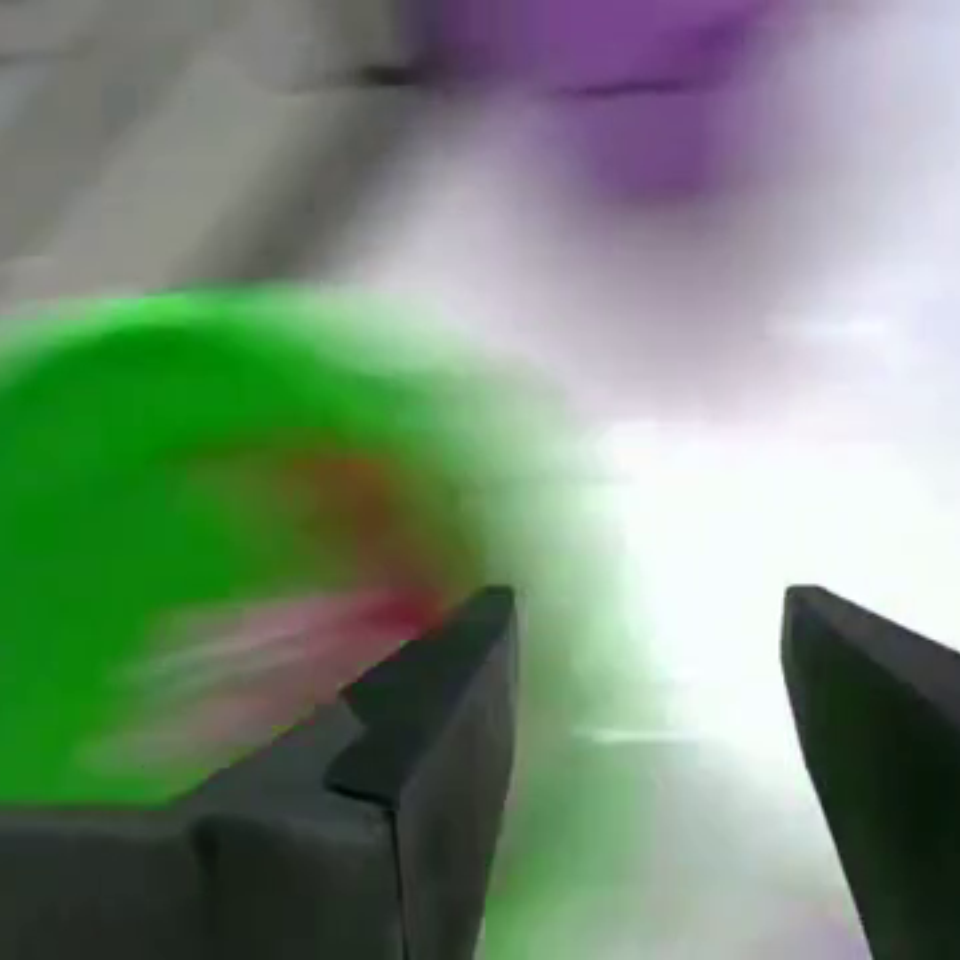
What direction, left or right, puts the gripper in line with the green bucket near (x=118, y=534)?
left

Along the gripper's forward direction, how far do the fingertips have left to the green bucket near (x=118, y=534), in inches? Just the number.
4.4

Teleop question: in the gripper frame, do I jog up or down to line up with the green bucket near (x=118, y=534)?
down

